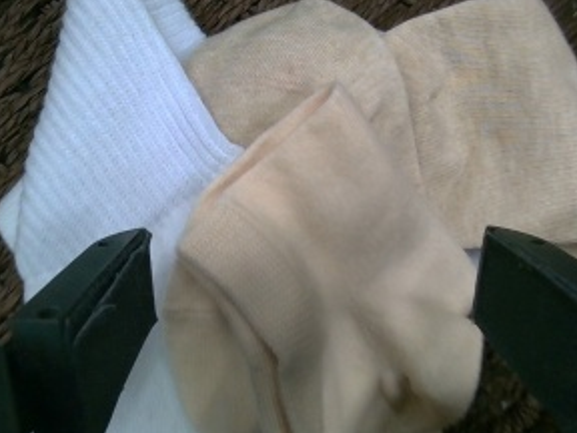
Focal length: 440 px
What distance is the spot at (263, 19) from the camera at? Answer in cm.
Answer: 13.5 centimeters
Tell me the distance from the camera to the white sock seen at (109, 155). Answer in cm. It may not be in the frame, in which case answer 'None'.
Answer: 11.7 centimeters
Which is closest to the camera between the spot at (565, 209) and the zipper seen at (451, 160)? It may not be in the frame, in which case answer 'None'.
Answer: None
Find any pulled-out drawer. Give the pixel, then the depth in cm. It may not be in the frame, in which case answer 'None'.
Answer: None
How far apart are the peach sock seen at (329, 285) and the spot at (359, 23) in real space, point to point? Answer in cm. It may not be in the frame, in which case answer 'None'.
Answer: 8.0 centimeters
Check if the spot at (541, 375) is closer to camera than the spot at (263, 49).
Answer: yes
